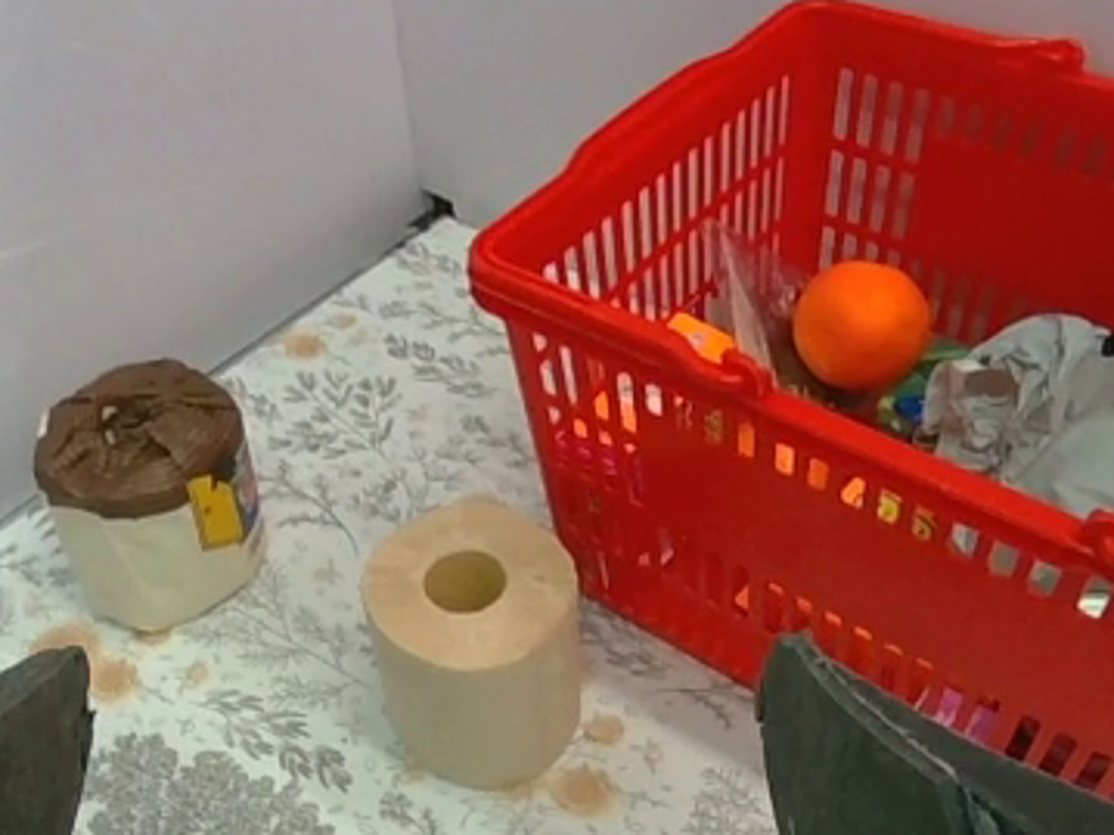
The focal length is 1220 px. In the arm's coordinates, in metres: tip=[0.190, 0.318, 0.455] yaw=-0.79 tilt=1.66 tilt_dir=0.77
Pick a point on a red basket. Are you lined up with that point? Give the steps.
Red basket: at (727, 513)
Going straight down, the gripper lands: below the image
Gap right in the image ≈ 0.099 m
Gap up in the image ≈ 0.306 m
Image right, in the arm's axes = (cos(yaw), sin(yaw)) = (cos(-0.79), sin(-0.79)) = (0.704, -0.710)
Image up, in the arm's axes = (-sin(yaw), cos(yaw)) = (0.710, 0.704)
Move = gap right × image right + gap up × image up = 0.099 × (0.704, -0.710) + 0.306 × (0.710, 0.704) = (0.287, 0.145) m
Goal = tip + move = (0.190, 0.318) + (0.287, 0.145) = (0.477, 0.463) m
Length of the move = √(0.287² + 0.145²) = 0.322 m
Lined up (within 0.02 m)? 0.322 ≥ 0.02, so no
